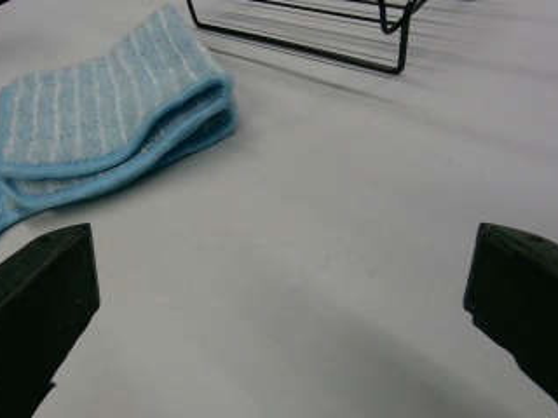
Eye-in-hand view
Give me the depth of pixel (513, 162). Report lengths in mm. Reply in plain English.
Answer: The distance between the lens and pixel (513, 162) is 184 millimetres.
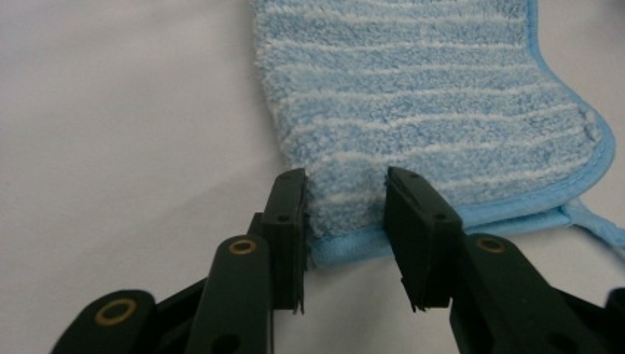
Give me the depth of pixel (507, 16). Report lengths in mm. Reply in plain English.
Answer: The distance between the lens and pixel (507, 16) is 158 millimetres.
